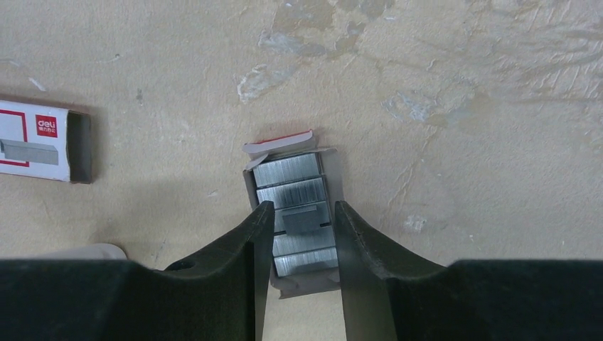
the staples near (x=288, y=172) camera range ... 159 mm
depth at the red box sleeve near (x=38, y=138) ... 149 mm
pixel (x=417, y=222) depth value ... 172 mm
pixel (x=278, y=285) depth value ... 172 mm
